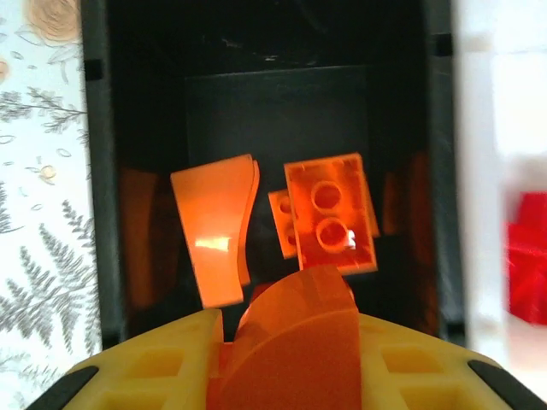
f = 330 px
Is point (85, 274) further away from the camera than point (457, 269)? Yep.
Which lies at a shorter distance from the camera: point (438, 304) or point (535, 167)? point (438, 304)
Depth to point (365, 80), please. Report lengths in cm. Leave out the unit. 17.5
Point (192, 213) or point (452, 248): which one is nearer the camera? point (452, 248)
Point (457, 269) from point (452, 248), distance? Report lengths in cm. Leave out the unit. 0.7
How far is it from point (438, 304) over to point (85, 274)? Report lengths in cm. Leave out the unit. 18.3
